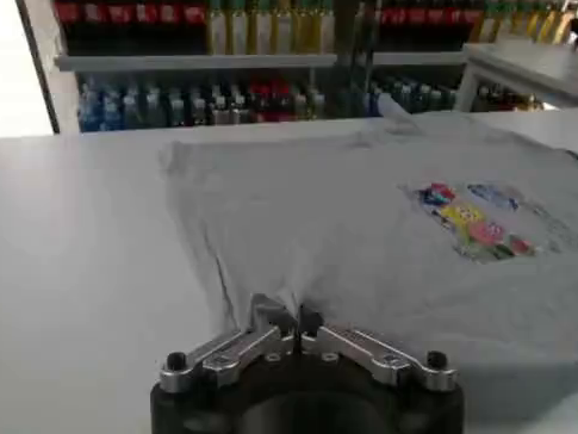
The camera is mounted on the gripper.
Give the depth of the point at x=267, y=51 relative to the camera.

about 50.6 in

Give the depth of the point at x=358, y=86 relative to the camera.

about 52.5 in

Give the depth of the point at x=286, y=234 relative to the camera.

about 15.4 in

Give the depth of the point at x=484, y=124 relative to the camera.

about 26.9 in

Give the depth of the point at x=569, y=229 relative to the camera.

about 16.8 in

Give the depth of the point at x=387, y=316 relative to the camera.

about 12.0 in

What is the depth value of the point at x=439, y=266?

about 14.2 in

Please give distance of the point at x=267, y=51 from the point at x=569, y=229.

about 42.7 in

